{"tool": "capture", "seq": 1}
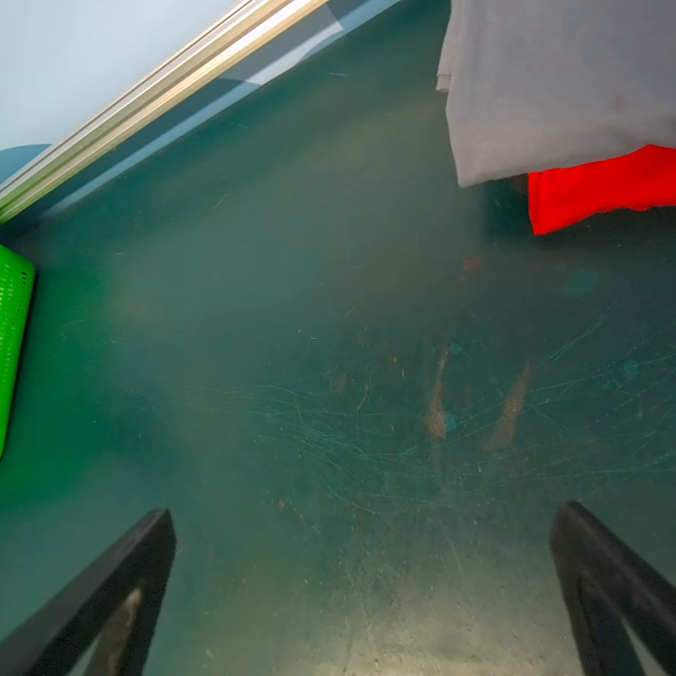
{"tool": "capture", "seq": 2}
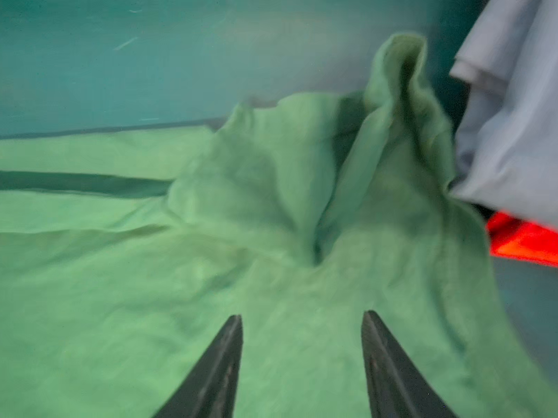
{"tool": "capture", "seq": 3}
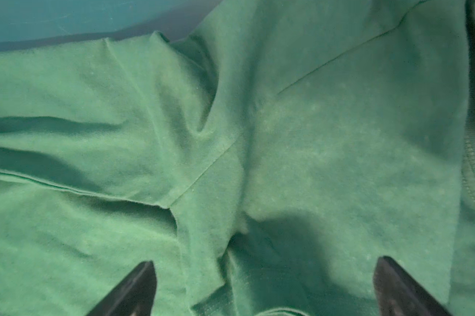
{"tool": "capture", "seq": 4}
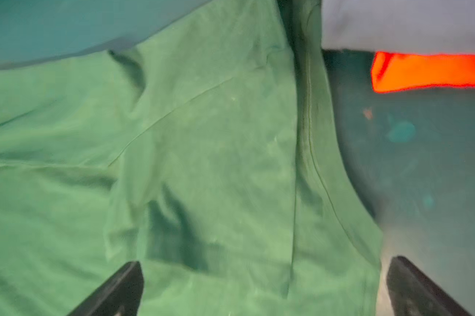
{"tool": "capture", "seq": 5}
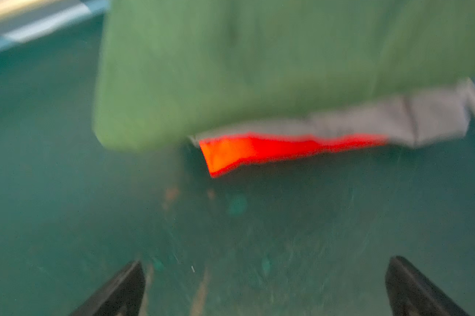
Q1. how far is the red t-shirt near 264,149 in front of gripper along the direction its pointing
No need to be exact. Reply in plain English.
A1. 12 centimetres from the fingertips.

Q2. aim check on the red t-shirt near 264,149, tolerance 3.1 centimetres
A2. Yes.

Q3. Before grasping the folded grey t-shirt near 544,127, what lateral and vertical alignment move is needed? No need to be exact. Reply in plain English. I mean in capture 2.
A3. Move 12 centimetres to the right and 7 centimetres up to align with the folded grey t-shirt near 544,127.

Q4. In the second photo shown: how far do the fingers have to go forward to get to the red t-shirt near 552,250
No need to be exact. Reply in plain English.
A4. 5 centimetres.

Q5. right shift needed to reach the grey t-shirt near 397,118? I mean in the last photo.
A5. Yes.

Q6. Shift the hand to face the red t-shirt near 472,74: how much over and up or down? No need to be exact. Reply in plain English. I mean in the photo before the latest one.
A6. 14 centimetres to the right and 5 centimetres up, then it's aligned.

